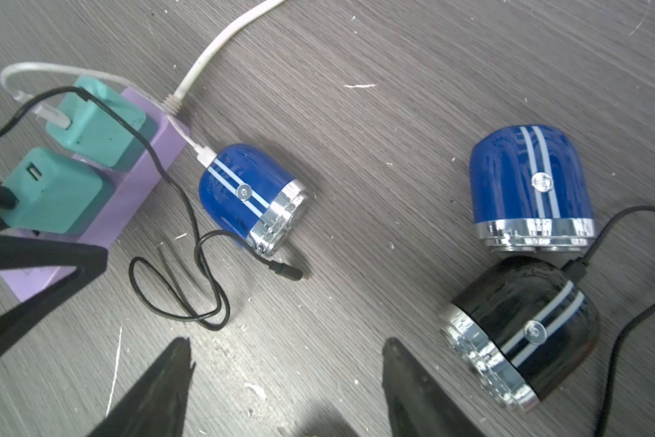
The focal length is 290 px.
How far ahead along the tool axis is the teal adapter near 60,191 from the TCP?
About 8.9 cm, forward only.
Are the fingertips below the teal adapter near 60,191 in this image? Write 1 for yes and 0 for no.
1.
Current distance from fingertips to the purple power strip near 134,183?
Looks like 17.7 cm.
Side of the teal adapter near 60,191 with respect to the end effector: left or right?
Pretty sure it's left.
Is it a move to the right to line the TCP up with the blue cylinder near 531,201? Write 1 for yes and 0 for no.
1
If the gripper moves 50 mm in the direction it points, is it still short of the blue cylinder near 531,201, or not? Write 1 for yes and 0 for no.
1
